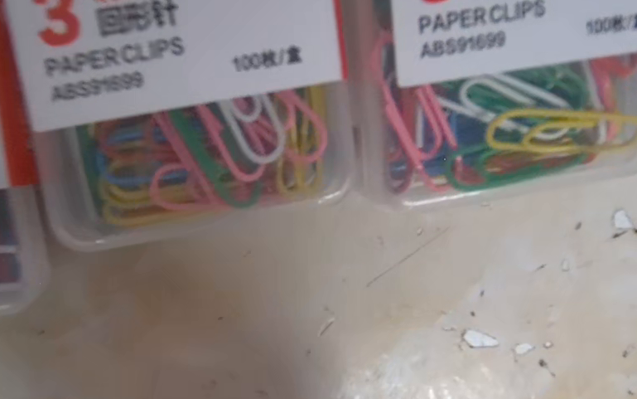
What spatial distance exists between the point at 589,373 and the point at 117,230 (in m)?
0.111

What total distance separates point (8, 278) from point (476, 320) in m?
0.096

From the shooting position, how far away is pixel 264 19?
8.7cm

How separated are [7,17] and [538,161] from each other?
8.9 cm

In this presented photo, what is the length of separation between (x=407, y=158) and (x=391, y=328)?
0.041 m

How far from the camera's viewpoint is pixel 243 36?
0.283ft

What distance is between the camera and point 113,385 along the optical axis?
110mm

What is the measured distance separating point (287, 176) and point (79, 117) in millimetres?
34

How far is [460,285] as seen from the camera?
0.126 m

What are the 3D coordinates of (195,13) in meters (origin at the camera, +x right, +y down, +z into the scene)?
(-0.019, -0.025, 0.084)

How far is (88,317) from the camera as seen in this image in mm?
108

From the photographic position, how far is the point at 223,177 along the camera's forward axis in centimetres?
9.1

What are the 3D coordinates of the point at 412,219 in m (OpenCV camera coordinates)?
(0.019, 0.005, 0.122)

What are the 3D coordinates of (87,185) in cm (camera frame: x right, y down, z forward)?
(-3.7, -0.2, 8.5)

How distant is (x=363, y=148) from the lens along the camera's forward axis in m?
0.098

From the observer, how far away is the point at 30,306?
105 millimetres

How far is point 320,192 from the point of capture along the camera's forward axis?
0.096 m
